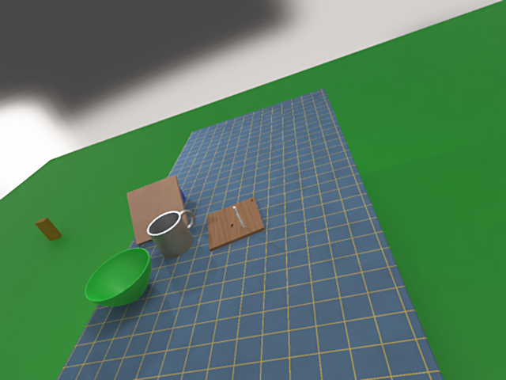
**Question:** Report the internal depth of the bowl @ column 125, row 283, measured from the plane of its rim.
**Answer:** 7 centimetres.

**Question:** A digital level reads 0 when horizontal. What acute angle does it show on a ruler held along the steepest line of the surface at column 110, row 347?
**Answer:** 0 deg.

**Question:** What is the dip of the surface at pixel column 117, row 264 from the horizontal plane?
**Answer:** 66 deg.

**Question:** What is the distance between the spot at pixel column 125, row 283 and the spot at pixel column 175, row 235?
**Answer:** 17 centimetres.

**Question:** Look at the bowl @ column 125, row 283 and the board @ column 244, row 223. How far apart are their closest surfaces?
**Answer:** 14 centimetres.

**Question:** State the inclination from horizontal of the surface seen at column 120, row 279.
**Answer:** 48 deg.

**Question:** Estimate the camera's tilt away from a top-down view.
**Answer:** 61 deg.

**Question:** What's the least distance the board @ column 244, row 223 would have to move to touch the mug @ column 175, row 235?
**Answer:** 4 centimetres.

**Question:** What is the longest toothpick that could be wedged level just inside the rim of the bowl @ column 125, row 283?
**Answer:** 15 centimetres.

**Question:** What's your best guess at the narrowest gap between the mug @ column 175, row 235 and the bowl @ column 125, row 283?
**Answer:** 4 centimetres.

